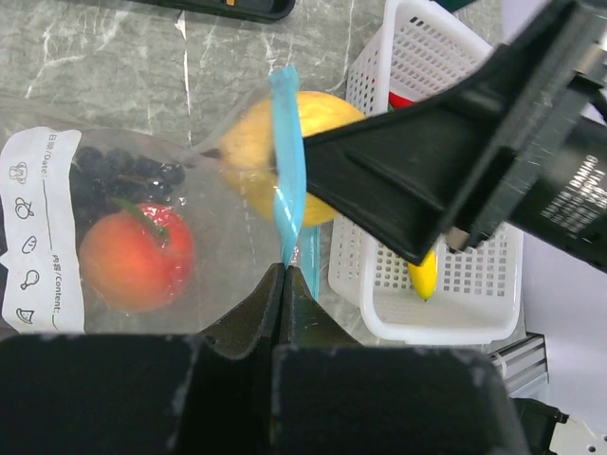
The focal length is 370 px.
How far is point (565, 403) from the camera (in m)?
0.681
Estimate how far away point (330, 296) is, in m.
0.428
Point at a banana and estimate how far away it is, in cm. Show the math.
Position in the image: (424, 275)
Endpoints: (411, 281), (437, 272)
Size in pixels = sqrt((437 - 411)**2 + (281 - 272)**2) = 28 px
Real size ~ 3.3 cm
Distance from the camera = focal length * real size / size in pixels = 370 * 3.3 / 28 = 43.6 cm
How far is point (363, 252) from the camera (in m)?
0.327
